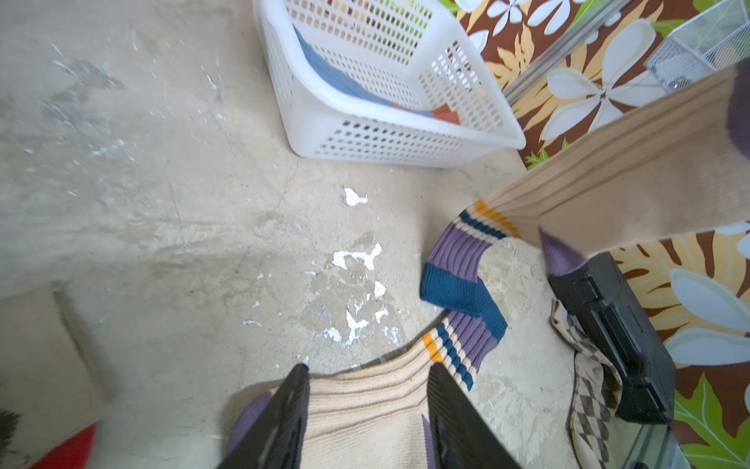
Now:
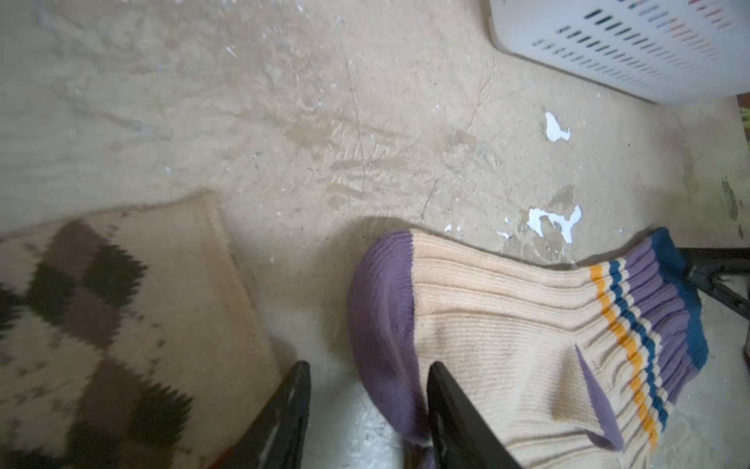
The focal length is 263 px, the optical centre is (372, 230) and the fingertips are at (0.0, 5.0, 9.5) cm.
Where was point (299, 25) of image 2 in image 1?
[130, 169]
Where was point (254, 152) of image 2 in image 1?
[89, 253]
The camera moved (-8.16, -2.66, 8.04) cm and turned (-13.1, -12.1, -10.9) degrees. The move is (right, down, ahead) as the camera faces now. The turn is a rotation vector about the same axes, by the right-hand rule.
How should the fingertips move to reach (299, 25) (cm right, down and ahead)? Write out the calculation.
In image 1: (130, 169)
Lens distortion: small
Without the rotation = (130, 169) rotated by (13.1, 12.1, 10.9) degrees = (220, 77)
Shift in x = 220 − 299 = -79 px
Pixels from centre = 220 − 372 = -152 px
Depth = (focal length × move right − pixels from centre × move ahead) ÷ shift = (263 × (-8.16) − (-152) × 8.04) ÷ (-79) = (-2146.08 − (-1222.08)) ÷ (-79) = -924 ÷ (-79) = 11.7 cm
Right of the camera ≈ -3.3 cm
Down from the camera ≈ -8.5 cm
From the fingertips = (right, down, depth) − fingertips = (-3.3, -8.5, 11.7) − (0.0, 5.0, 9.5) = (-3.3, -13.5, 2.2) cm
Would the fingertips close on that exact spot? no
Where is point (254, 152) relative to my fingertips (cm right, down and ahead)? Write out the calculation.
In image 1: (89, 253)
Lens distortion: small
Without the rotation = (89, 253) rotated by (13.1, 12.1, 10.9) degrees = (188, 152)
Shift in x = 188 − 254 = -66 px
Pixels from centre = 188 − 372 = -184 px
Depth = (focal length × move right − pixels from centre × move ahead) ÷ shift = (263 × (-8.16) − (-184) × 8.04) ÷ (-66) = (-2146.08 − (-1479.36)) ÷ (-66) = -666.72 ÷ (-66) = 10.1 cm
Right of the camera ≈ -4.6 cm
Down from the camera ≈ -2.8 cm
From the fingertips = (right, down, depth) − fingertips = (-4.6, -2.8, 10.1) − (0.0, 5.0, 9.5) = (-4.6, -7.8, 0.6) cm
Would the fingertips close on that exact spot? no
